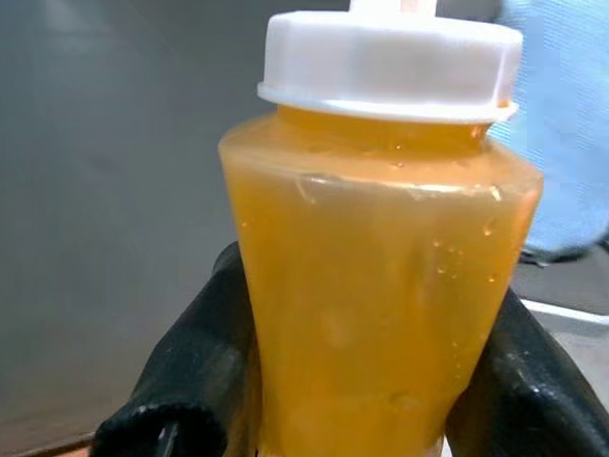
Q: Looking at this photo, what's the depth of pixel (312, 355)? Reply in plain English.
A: In camera coordinates, pixel (312, 355) has a depth of 6.1 centimetres.
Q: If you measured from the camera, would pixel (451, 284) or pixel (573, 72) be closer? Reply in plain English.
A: In the comparison between pixel (451, 284) and pixel (573, 72), the closer to the camera is pixel (451, 284).
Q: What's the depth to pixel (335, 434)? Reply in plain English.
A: The depth of pixel (335, 434) is 6.7 centimetres.
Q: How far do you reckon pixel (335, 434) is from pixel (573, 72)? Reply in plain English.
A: The real-world distance between pixel (335, 434) and pixel (573, 72) is approximately 74.7 centimetres.
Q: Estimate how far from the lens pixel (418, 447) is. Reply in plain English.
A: The z-distance from the camera to pixel (418, 447) is 6.7 centimetres.
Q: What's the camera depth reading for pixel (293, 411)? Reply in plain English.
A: The camera is separated from pixel (293, 411) by 6.7 centimetres.
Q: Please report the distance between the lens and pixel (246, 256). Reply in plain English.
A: The image puts pixel (246, 256) at a depth of 6.0 centimetres.
